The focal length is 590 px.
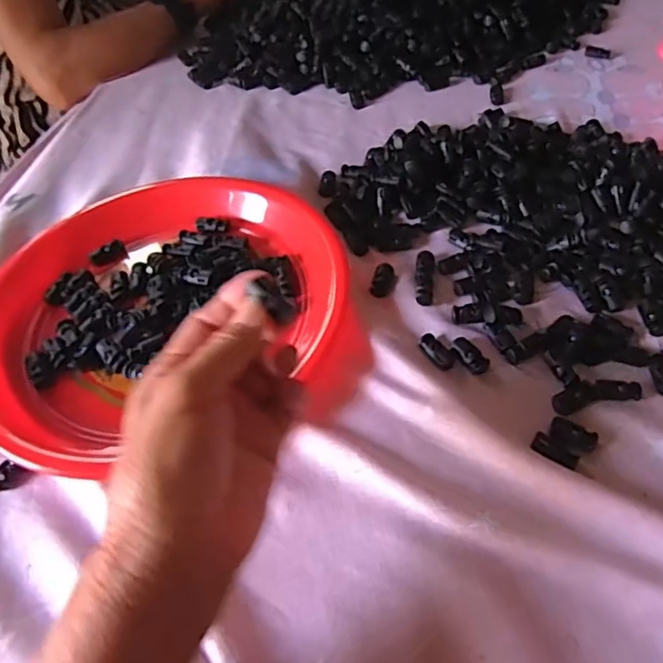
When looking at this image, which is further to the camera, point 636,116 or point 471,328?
point 636,116

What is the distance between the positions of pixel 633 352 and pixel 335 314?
0.201m

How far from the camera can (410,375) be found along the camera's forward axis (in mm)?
379

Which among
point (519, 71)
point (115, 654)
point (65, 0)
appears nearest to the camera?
point (115, 654)

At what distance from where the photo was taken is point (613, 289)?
40.3 centimetres

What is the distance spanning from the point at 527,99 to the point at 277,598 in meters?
0.505

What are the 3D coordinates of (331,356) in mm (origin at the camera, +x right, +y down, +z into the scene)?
(1, 16, 398)

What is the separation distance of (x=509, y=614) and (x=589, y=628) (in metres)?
0.039

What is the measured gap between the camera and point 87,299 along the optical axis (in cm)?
44.5

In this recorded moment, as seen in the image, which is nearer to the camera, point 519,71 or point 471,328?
point 471,328

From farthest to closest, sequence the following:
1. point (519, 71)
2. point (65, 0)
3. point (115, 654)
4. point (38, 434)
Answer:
point (65, 0), point (519, 71), point (38, 434), point (115, 654)

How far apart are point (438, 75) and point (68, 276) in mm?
419

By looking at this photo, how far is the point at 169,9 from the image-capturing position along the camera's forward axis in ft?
2.213

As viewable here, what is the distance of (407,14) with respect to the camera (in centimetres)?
59.2

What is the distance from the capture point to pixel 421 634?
29.8cm

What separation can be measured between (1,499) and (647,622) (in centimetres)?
35.8

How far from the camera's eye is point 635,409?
35.1cm

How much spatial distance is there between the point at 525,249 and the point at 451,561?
0.767ft

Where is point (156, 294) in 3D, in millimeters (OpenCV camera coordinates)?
(-125, -28, 435)

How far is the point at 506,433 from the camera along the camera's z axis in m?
0.349

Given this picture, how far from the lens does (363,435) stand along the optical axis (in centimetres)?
36.6

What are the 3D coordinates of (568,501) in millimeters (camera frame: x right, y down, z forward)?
(130, 92, 318)

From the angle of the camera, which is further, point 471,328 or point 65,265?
point 65,265
